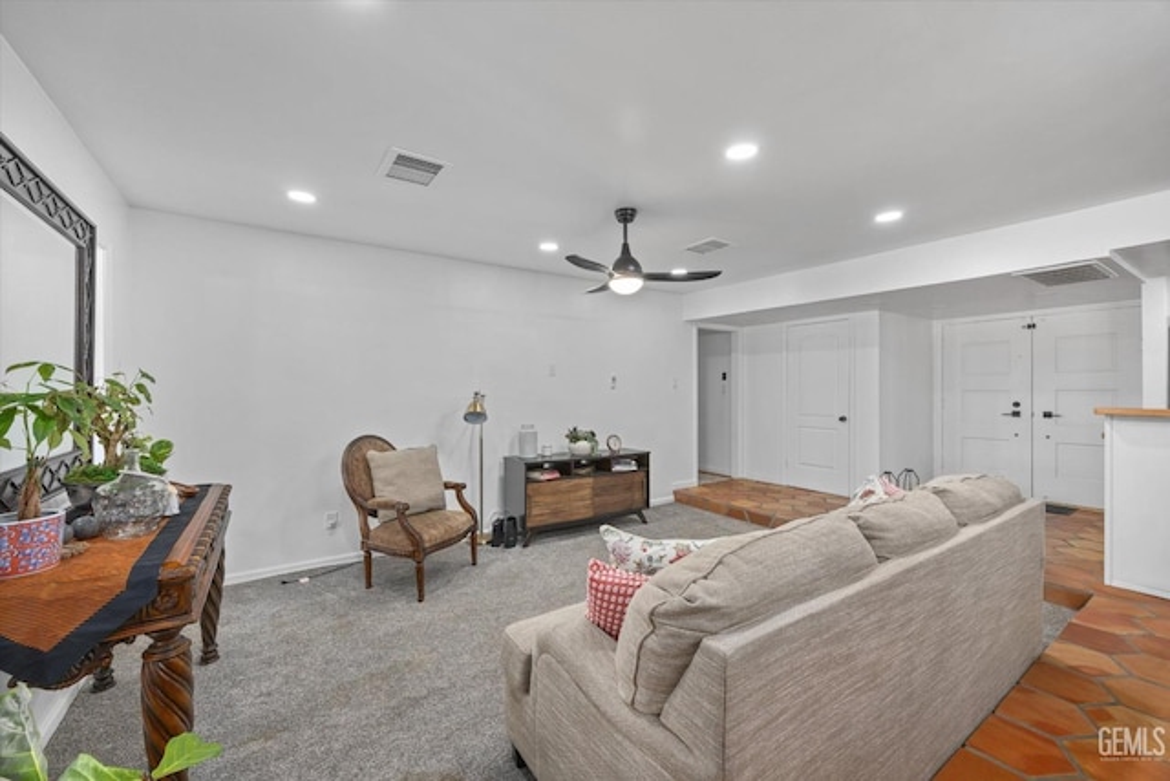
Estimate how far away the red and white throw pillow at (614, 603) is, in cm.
150.9
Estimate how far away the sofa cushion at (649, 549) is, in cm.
161.1
